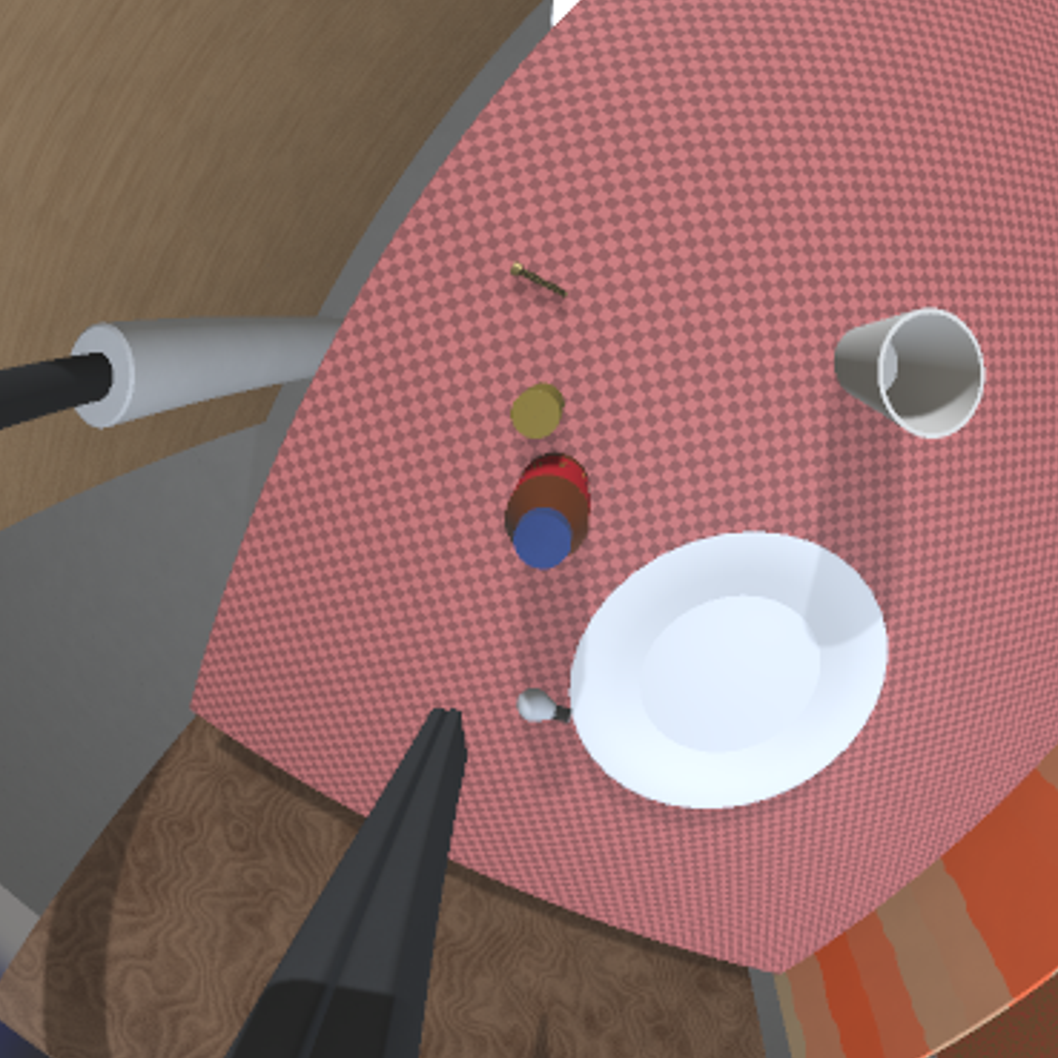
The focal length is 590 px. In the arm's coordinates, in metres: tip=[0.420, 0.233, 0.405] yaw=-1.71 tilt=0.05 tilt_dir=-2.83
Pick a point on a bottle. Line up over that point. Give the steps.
Bottle: at (549, 500)
Spot straight below the gripper: (549, 446)
Offset right in the image ≈ 0.006 m
Offset up in the image ≈ -0.012 m
Image right, in the arm's axes = (cos(yaw), sin(yaw)) = (cos(-1.71), sin(-1.71)) = (-0.139, -0.990)
Image up, in the arm's axes = (-sin(yaw), cos(yaw)) = (0.990, -0.139)
Move = offset right × image right + offset up × image up = 0.006 × (-0.139, -0.990) + (-0.012) × (0.990, -0.139) = (-0.013, -0.004) m
New position = tip + move = (0.420, 0.233) + (-0.013, -0.004) = (0.407, 0.229) m
Distance to move = √((-0.013)² + (-0.004)²) = 0.014 m
Lined up to begin with (within 0.02 m)? 0.014 < 0.02, so yes
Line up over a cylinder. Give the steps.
Cylinder: at (537, 411)
Spot straight below the gripper: (549, 446)
Offset right in the image ≈ -0.002 m
Offset up in the image ≈ 0.032 m
Image right, in the arm's axes = (cos(yaw), sin(yaw)) = (cos(-1.71), sin(-1.71)) = (-0.139, -0.990)
Image up, in the arm's axes = (-sin(yaw), cos(yaw)) = (0.990, -0.139)
Move = offset right × image right + offset up × image up = -0.002 × (-0.139, -0.990) + 0.032 × (0.990, -0.139) = (0.032, -0.002) m
New position = tip + move = (0.420, 0.233) + (0.032, -0.002) = (0.452, 0.231) m
Distance to move = √(0.032² + (-0.002)²) = 0.032 m
Lined up to begin with (within 0.02 m)? 0.032 ≥ 0.02, so no
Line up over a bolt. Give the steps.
Bolt: at (543, 282)
Spot straight below the gripper: (549, 446)
Offset right in the image ≈ -0.001 m
Offset up in the image ≈ 0.113 m
Image right, in the arm's axes = (cos(yaw), sin(yaw)) = (cos(-1.71), sin(-1.71)) = (-0.139, -0.990)
Image up, in the arm's axes = (-sin(yaw), cos(yaw)) = (0.990, -0.139)
Move = offset right × image right + offset up × image up = -0.001 × (-0.139, -0.990) + 0.113 × (0.990, -0.139) = (0.112, -0.015) m
New position = tip + move = (0.420, 0.233) + (0.112, -0.015) = (0.532, 0.218) m
Distance to move = √(0.112² + (-0.015)²) = 0.113 m
Lined up to begin with (within 0.02 m)? 0.113 ≥ 0.02, so no
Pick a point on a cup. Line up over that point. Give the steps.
Cup: at (916, 371)
Spot straight below the gripper: (549, 446)
Offset right in the image ≈ 0.256 m
Offset up in the image ≈ 0.063 m
Image right, in the arm's axes = (cos(yaw), sin(yaw)) = (cos(-1.71), sin(-1.71)) = (-0.139, -0.990)
Image up, in the arm's axes = (-sin(yaw), cos(yaw)) = (0.990, -0.139)
Move = offset right × image right + offset up × image up = 0.256 × (-0.139, -0.990) + 0.063 × (0.990, -0.139) = (0.027, -0.262) m
New position = tip + move = (0.420, 0.233) + (0.027, -0.262) = (0.447, -0.029) m
Distance to move = √(0.027² + (-0.262)²) = 0.263 m
Lined up to begin with (within 0.02 m)? 0.263 ≥ 0.02, so no
